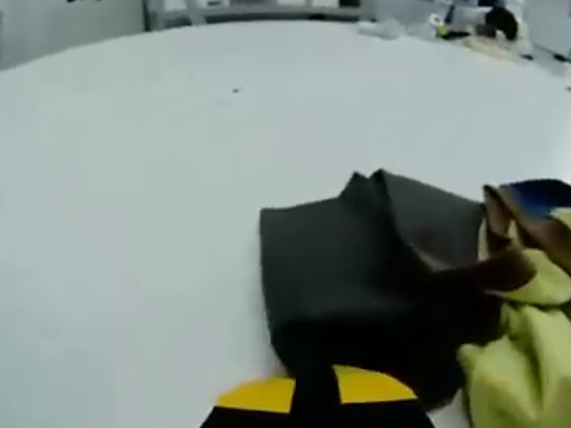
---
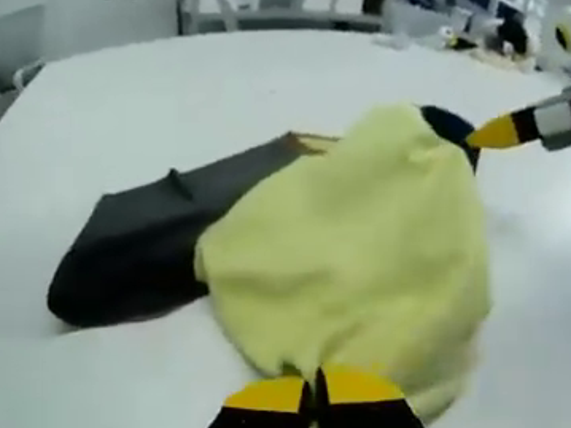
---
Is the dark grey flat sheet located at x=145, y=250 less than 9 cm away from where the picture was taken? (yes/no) no
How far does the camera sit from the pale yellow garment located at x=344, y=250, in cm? 18.7
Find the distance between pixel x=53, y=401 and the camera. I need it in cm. 13.9
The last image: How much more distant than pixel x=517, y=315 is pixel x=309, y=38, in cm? 73.0
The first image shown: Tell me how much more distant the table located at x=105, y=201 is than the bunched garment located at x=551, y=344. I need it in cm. 11.2
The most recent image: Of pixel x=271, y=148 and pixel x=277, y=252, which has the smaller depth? pixel x=277, y=252
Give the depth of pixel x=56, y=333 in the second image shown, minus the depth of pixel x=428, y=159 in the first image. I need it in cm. -9.4
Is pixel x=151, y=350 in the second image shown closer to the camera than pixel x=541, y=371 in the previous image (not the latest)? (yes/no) no
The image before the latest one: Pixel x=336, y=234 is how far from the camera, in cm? 16.9
